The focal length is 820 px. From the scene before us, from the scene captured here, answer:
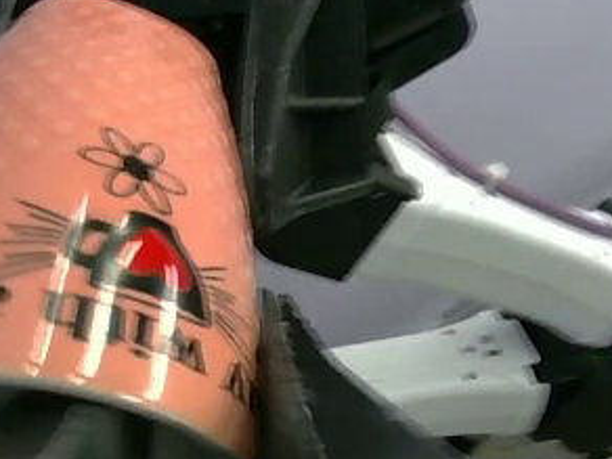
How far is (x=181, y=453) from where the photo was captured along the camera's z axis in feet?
0.411

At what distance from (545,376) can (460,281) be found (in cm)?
9.8

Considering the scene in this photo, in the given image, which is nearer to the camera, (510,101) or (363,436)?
(363,436)

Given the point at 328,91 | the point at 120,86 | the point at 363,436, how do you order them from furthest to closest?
the point at 328,91 → the point at 120,86 → the point at 363,436

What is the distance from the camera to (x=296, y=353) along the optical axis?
4.41 inches

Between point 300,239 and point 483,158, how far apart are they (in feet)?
1.442

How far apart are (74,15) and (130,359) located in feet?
0.247

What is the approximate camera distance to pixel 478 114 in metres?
0.715

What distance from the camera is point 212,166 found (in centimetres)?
13.7

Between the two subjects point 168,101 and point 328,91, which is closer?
point 168,101

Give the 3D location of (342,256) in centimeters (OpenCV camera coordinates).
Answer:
(1.5, 1.1, 34.4)

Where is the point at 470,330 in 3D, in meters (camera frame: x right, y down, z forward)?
(0.093, 0.057, 0.476)

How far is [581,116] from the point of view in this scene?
721 mm

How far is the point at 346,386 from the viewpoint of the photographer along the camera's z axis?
0.101 metres

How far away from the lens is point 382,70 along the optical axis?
0.316 metres

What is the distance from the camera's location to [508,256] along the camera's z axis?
39.5 cm

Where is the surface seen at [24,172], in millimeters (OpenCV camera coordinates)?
(-40, -8, 113)

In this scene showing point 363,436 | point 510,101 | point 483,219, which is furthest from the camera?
point 510,101

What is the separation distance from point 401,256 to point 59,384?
28.6 centimetres

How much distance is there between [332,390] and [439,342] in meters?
0.382

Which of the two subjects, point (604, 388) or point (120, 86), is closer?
point (120, 86)

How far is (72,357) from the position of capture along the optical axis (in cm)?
9.5

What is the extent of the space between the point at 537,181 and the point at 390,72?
1.520ft
